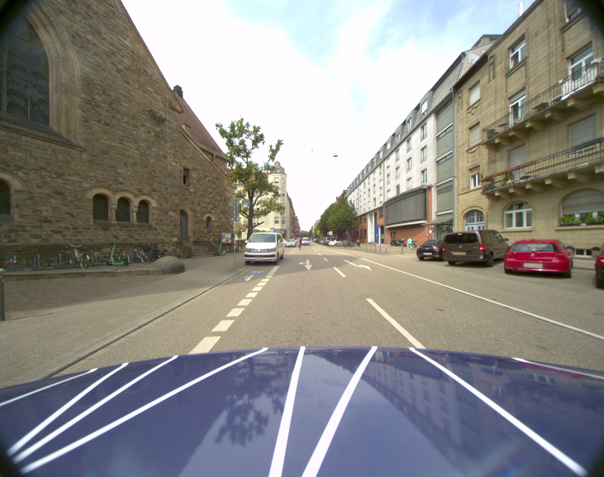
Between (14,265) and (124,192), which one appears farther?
(124,192)

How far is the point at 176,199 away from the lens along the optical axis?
14.9m

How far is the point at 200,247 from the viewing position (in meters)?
16.9

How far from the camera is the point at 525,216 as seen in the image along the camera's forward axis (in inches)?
658

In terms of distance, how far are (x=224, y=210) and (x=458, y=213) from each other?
22.3 m

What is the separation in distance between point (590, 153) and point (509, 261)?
7.95 metres

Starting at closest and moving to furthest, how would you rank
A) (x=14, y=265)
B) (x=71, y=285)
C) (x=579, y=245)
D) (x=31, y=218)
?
(x=71, y=285) → (x=14, y=265) → (x=31, y=218) → (x=579, y=245)

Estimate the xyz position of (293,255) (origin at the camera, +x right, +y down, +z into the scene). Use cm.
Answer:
(-92, 141, 1989)

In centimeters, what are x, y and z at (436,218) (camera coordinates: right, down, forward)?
(1489, -248, 2377)

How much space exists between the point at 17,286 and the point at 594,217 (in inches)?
936

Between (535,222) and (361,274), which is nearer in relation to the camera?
(361,274)

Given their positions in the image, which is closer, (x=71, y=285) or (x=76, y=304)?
(x=76, y=304)

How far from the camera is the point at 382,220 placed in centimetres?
3974

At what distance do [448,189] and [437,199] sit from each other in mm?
1711

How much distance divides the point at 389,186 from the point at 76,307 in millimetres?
39020

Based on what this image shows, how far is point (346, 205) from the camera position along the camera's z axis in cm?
5051

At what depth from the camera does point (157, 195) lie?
45.1 ft

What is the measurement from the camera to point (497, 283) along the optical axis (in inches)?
313

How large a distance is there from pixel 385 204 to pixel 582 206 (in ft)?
84.7

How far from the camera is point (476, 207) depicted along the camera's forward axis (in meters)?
17.9

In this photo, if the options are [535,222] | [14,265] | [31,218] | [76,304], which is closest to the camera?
[76,304]

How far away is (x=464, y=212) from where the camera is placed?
19279 millimetres

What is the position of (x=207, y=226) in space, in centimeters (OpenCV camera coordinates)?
(-924, -139, 2057)
